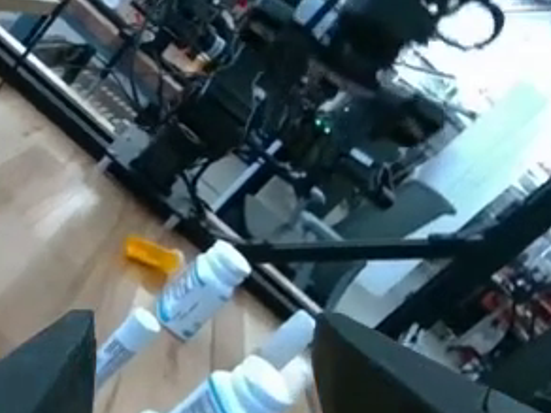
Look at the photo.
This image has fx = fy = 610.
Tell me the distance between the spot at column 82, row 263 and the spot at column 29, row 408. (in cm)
The distance from the spot at column 82, row 263 to the spot at column 29, row 408 is 45.1 centimeters.
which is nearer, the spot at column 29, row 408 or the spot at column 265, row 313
Of the two, the spot at column 29, row 408 and the spot at column 265, row 313, the one nearest the camera is the spot at column 29, row 408.
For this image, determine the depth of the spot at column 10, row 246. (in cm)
The spot at column 10, row 246 is at a depth of 42.6 centimeters.
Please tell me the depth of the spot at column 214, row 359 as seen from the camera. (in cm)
Judging by eye, the spot at column 214, row 359 is 55.0 centimeters from the camera.
